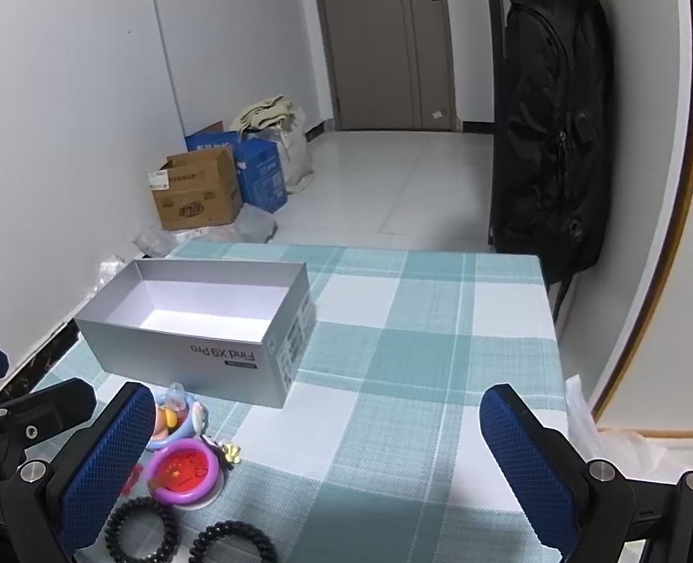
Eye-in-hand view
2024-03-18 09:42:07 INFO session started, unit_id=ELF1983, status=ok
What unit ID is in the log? The unit ID in the log is ELF1983.
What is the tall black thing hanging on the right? It looks like a black backpack.
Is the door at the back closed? Yes, it's closed.
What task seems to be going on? The gripper seems to be about to put the small trinkets into the empty box.
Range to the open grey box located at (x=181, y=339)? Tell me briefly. Estimated at 0.24 m.
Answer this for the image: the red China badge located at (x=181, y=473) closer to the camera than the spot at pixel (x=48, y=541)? no
